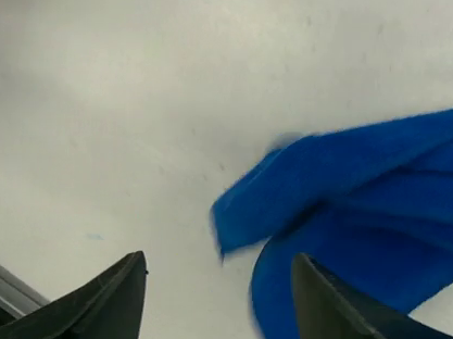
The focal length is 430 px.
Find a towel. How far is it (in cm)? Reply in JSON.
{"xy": [400, 204], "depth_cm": 25.8}
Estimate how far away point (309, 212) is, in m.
0.292
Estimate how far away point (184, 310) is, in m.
0.346
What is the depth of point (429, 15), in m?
0.251
